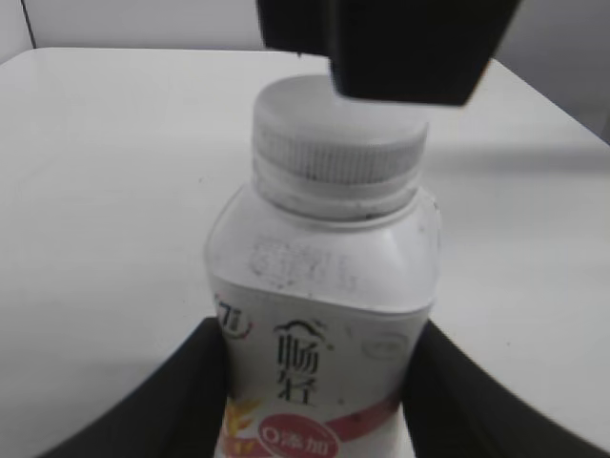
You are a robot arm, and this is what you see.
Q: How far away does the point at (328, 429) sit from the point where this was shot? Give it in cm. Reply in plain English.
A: In camera coordinates, the point at (328, 429) has a depth of 10 centimetres.
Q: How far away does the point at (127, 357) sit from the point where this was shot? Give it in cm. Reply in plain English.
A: In camera coordinates, the point at (127, 357) has a depth of 20 centimetres.
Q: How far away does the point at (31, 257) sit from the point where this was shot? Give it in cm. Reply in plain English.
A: In camera coordinates, the point at (31, 257) has a depth of 25 centimetres.
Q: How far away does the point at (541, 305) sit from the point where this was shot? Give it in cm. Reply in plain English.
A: In camera coordinates, the point at (541, 305) has a depth of 23 centimetres.
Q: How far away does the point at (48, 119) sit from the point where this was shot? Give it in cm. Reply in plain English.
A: In camera coordinates, the point at (48, 119) has a depth of 37 centimetres.
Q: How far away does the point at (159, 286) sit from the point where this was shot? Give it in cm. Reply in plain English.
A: In camera coordinates, the point at (159, 286) has a depth of 24 centimetres.
